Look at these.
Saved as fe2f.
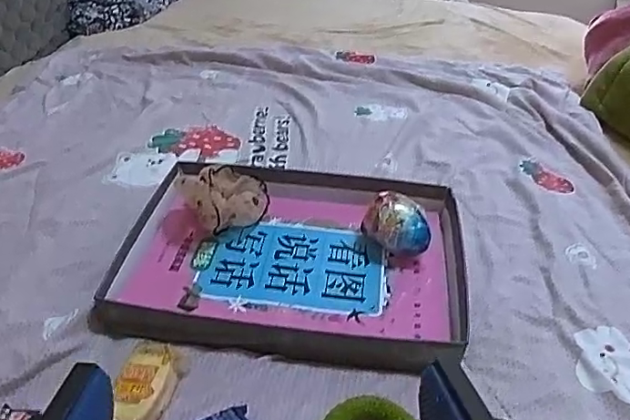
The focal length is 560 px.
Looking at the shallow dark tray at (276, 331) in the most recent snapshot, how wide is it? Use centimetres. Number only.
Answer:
31.9
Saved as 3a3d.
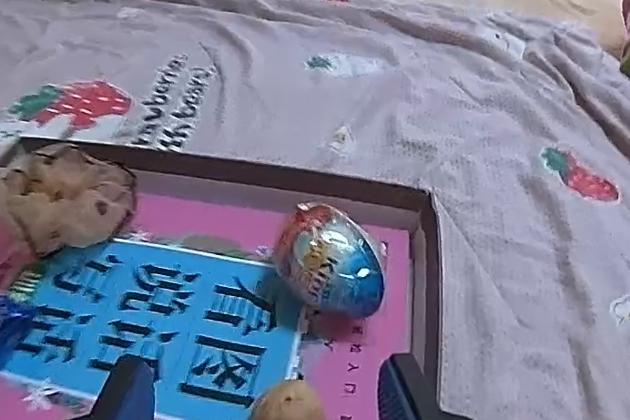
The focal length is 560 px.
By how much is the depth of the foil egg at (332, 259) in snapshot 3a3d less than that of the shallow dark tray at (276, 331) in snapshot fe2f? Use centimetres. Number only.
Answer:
14.4
